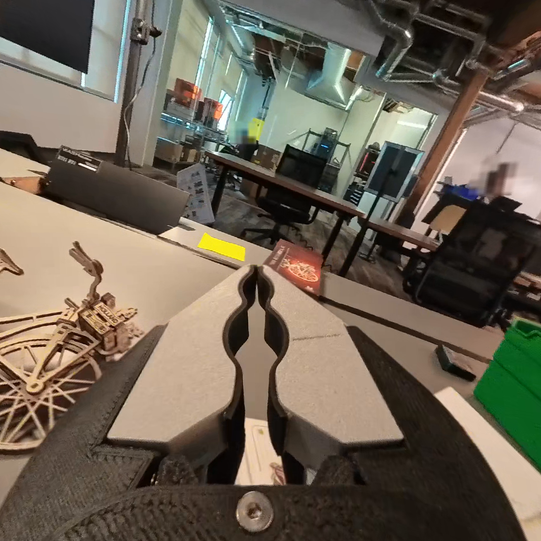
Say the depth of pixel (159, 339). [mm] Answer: 89
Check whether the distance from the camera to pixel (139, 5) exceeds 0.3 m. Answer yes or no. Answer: Yes
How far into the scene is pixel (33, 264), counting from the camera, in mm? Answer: 295
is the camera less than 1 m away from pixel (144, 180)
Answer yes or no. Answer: Yes
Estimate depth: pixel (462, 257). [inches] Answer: 74.6
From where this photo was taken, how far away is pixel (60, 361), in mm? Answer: 181
